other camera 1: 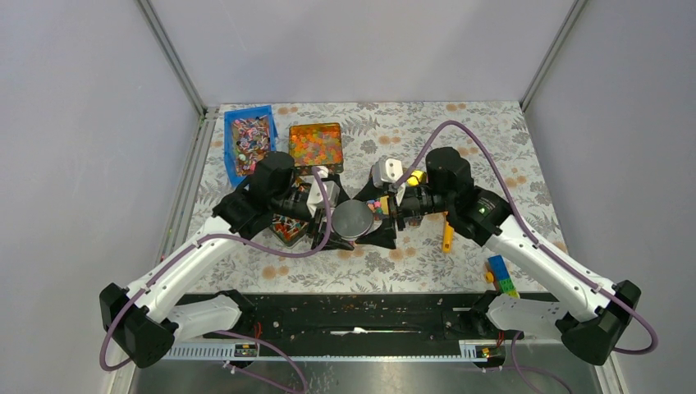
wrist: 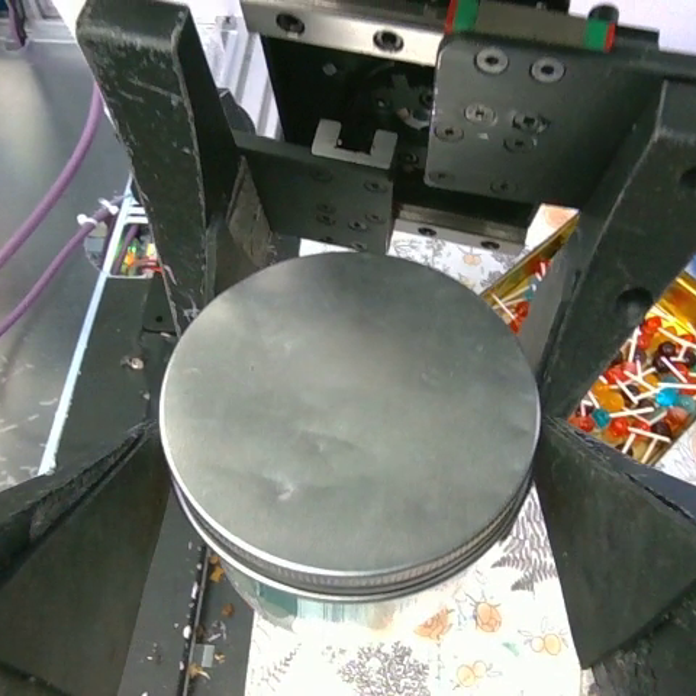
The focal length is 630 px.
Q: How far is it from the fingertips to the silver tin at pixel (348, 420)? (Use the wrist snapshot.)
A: 2.0 centimeters
